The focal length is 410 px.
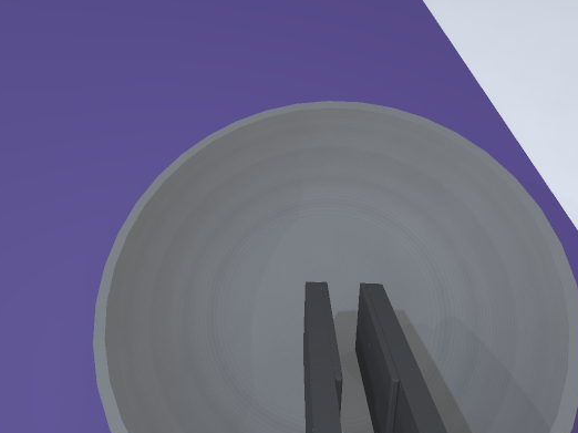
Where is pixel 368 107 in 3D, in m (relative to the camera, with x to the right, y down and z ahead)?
(0.025, -0.034, 0.127)

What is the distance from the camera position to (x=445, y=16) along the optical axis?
18.7 cm

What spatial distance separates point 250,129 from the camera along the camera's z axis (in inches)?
5.15

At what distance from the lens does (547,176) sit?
14.3cm

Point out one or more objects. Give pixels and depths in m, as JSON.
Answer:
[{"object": "bowl", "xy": [342, 225], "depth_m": 0.138}]

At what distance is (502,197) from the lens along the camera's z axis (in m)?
0.111

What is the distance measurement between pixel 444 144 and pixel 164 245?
0.292ft

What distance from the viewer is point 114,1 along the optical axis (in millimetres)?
224

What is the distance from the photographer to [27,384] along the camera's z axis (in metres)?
0.129

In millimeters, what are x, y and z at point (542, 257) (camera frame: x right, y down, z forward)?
(62, 10, 101)

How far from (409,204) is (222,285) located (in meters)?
0.065

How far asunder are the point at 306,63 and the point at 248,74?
1.05 inches

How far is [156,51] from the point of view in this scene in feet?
0.653

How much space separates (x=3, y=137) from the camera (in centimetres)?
18.3
